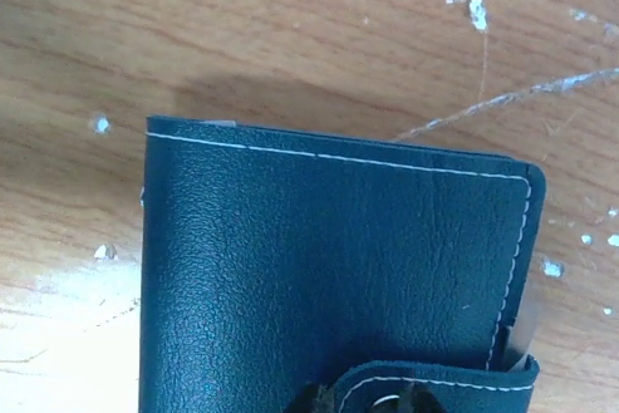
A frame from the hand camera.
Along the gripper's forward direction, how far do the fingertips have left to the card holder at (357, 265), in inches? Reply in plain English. In the gripper's forward direction, the gap from the tips to the card holder at (357, 265) measures 0.4 inches.
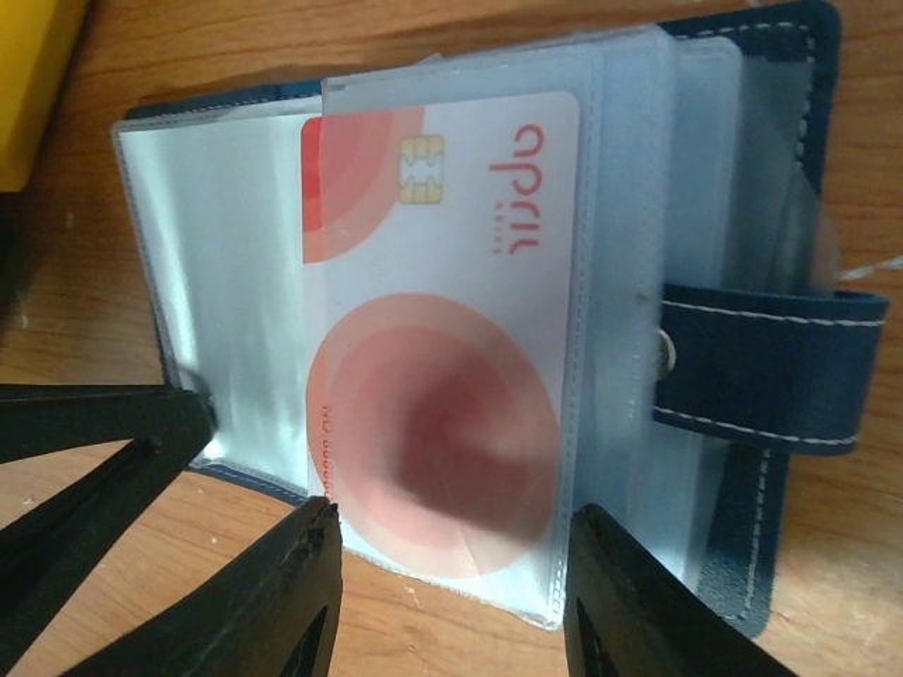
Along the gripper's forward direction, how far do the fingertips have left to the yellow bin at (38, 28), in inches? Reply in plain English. In the gripper's forward direction, the gap from the tips to the yellow bin at (38, 28) measures 2.8 inches.
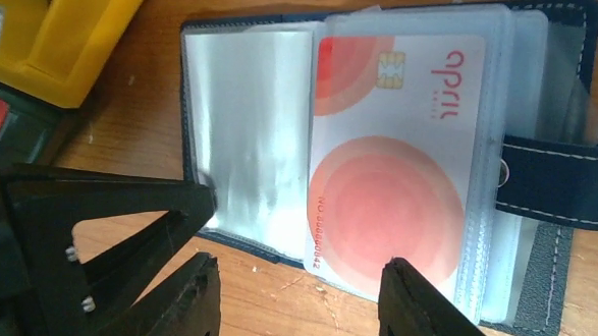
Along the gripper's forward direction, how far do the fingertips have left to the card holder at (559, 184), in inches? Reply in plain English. In the gripper's forward direction, the gap from the tips to the card holder at (559, 184) measures 0.7 inches.
